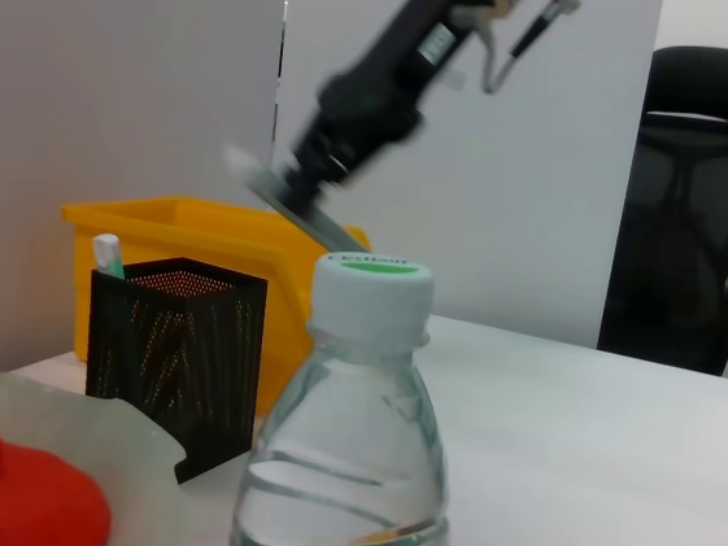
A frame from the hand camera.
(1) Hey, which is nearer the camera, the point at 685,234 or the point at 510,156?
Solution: the point at 510,156
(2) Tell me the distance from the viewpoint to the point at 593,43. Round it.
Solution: 32 in
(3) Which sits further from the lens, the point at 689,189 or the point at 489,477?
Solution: the point at 689,189
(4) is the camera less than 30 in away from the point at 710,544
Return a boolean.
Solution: true
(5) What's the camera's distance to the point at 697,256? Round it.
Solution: 85 in
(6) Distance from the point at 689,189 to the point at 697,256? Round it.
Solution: 7 in
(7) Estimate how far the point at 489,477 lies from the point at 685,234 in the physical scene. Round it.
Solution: 74 in
